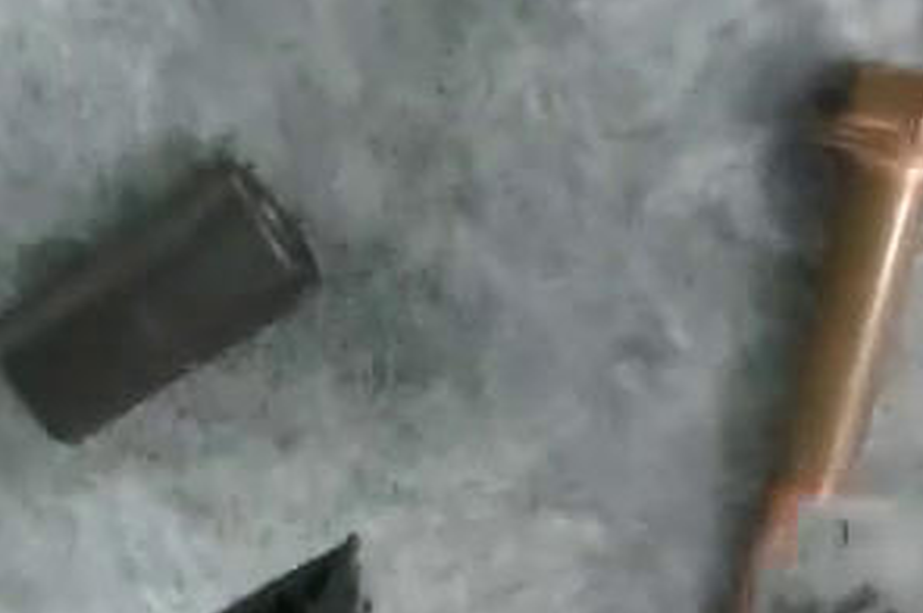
Work out how long the loose sleeve is. (in mm) A rough figure will do.

About 36 millimeters

